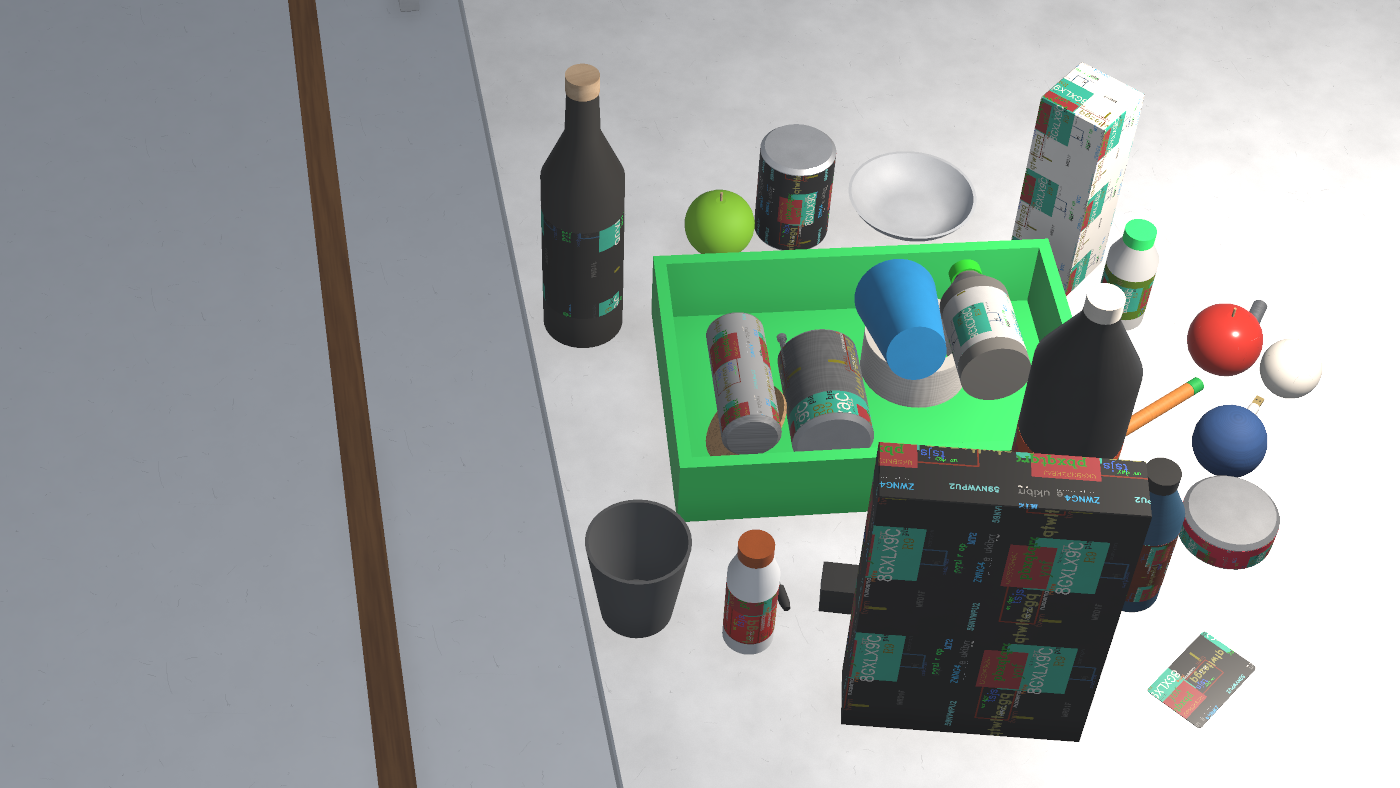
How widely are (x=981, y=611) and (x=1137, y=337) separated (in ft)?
1.743

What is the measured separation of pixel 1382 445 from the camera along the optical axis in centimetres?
192.9

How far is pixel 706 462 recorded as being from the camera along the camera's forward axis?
1784mm

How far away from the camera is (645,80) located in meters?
2.237

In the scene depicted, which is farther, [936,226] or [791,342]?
[936,226]

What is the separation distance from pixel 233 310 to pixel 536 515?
2.075 feet

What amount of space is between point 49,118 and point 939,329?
7.218ft

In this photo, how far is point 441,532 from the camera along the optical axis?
2975mm

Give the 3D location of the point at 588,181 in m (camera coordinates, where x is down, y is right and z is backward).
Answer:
(-0.187, -0.098, -1.824)

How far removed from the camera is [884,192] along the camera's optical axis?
2126 millimetres

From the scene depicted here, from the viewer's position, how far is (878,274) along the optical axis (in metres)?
1.885

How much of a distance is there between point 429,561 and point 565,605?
20.8 centimetres

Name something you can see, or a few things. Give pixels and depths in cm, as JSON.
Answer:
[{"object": "can", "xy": [1229, 522], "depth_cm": 181.5}, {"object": "ball", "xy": [1291, 368], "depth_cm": 192.3}]

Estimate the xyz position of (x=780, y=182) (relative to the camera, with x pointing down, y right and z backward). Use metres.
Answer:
(-0.204, 0.078, -2.000)

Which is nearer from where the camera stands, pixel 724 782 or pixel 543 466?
pixel 724 782

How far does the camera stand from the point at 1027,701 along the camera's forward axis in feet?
5.443

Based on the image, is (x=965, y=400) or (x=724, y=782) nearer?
(x=724, y=782)

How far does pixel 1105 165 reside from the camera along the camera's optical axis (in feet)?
6.333
